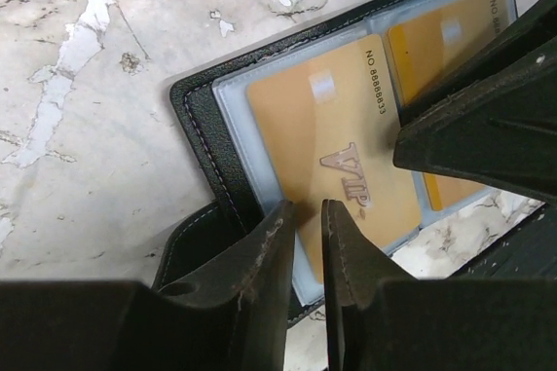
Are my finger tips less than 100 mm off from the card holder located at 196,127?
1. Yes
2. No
1. Yes

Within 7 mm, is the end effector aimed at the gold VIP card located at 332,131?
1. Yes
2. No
2. No

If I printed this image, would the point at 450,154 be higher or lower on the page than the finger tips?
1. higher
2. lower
1. higher

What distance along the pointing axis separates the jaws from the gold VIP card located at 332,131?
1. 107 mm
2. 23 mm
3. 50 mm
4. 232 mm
2. 23 mm

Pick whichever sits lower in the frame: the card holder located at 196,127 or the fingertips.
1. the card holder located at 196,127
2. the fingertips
2. the fingertips

